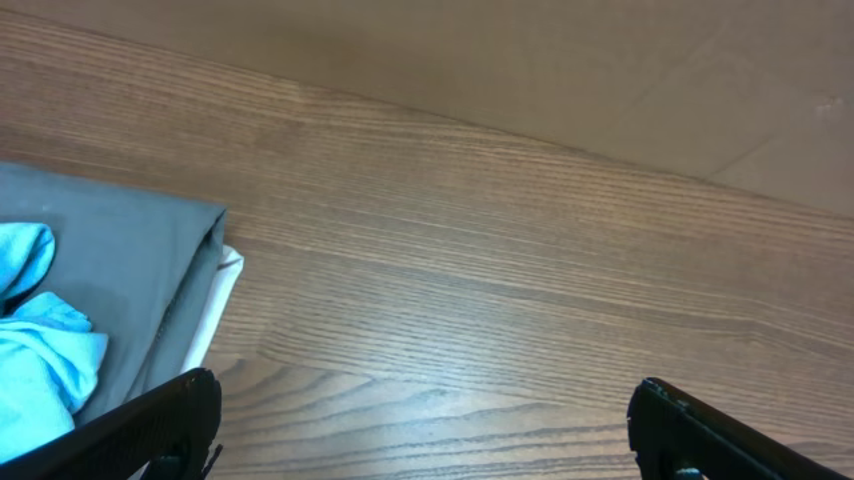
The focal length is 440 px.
Quick check: fingertips to the grey garment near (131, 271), along the approach axis, how far?
A. 56.0 cm
B. 6.7 cm
C. 27.6 cm
D. 13.6 cm
Answer: D
How much lateral travel brings the tool tip in line with the grey garment?
A. 16.5 cm left
B. 16.5 cm right
Answer: A
